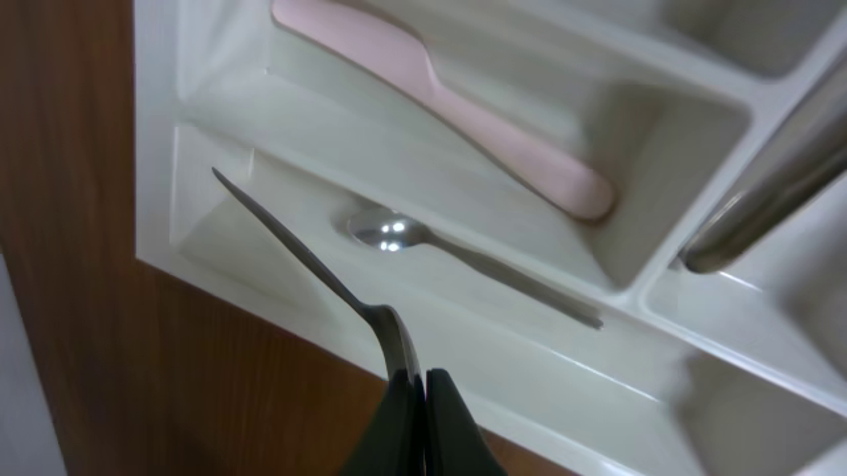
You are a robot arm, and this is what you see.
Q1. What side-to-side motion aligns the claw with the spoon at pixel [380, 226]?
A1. 23 millimeters left or so.

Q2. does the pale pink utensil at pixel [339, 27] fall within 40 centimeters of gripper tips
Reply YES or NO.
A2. YES

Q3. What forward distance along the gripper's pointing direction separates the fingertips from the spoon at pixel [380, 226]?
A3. About 135 millimeters.

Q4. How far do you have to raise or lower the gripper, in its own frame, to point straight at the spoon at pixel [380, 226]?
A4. It's 21 millimeters down.

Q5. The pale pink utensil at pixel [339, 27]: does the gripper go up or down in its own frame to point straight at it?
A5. Move up.

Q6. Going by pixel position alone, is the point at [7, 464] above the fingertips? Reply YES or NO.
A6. NO.

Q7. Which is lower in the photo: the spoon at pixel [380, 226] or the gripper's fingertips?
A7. The gripper's fingertips are lower in the photo.

